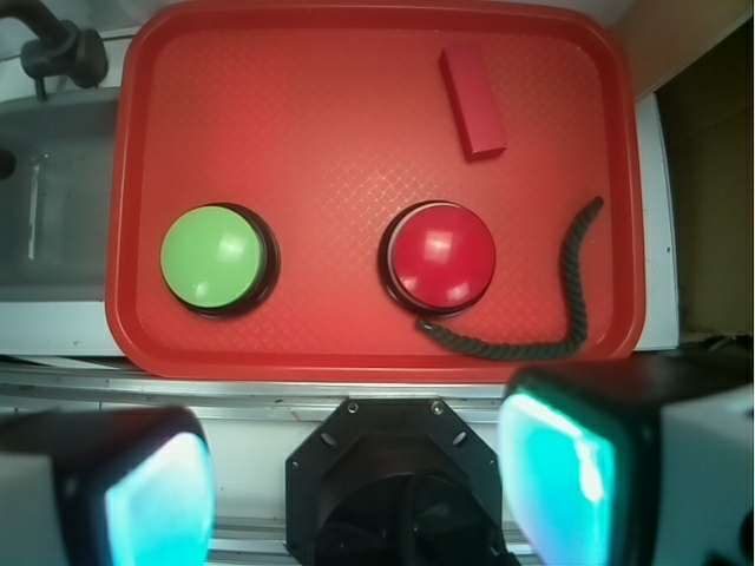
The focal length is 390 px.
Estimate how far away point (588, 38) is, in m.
0.288
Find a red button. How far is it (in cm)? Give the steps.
Pixel: (444, 258)
Edges: (381, 258), (494, 258)
Span in pixels = 494 − 381 = 113 px
Real span ≈ 7.5 cm
Depth = focal length × real span ÷ span in pixels = 390 × 7.5 ÷ 113 = 25.9 cm
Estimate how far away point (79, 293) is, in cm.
28.7
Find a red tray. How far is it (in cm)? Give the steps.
Pixel: (319, 94)
Edges: (112, 191), (639, 191)
Span in pixels = 639 − 112 = 527 px
Real span ≈ 39.2 cm
Depth = focal length × real span ÷ span in pixels = 390 × 39.2 ÷ 527 = 29.0 cm
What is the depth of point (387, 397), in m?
0.273
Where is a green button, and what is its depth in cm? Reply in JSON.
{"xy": [212, 258], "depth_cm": 25.5}
